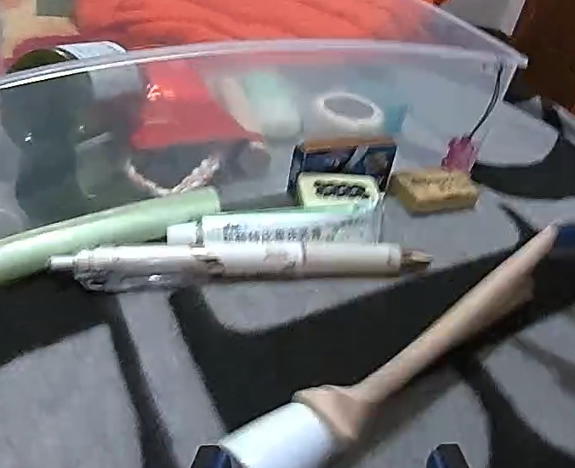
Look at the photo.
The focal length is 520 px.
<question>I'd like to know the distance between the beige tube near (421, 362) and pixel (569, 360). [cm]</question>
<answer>Just about 7.5 centimetres.</answer>
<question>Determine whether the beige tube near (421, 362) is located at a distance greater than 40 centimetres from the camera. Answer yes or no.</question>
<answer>No</answer>
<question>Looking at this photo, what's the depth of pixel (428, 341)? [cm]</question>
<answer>15.1 centimetres, roughly.</answer>
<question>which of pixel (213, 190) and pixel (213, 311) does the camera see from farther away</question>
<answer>Probably pixel (213, 190).</answer>
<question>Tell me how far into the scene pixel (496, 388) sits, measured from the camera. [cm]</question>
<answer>Roughly 16.2 centimetres.</answer>
